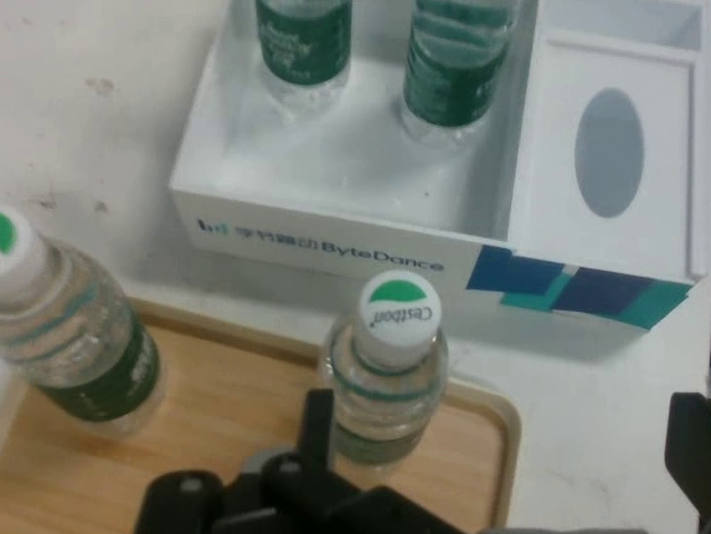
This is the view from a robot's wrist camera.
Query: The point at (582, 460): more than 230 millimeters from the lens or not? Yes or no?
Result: Yes
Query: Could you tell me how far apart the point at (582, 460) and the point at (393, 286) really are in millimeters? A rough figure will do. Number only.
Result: 232
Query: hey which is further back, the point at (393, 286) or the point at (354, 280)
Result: point at (354, 280)
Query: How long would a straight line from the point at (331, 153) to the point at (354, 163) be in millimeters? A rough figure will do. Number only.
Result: 17
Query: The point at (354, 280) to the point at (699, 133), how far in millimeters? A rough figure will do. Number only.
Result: 229
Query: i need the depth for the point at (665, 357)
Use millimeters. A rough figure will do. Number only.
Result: 473
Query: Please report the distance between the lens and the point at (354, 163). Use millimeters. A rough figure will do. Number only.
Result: 524
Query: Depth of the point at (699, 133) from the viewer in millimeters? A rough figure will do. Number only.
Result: 451
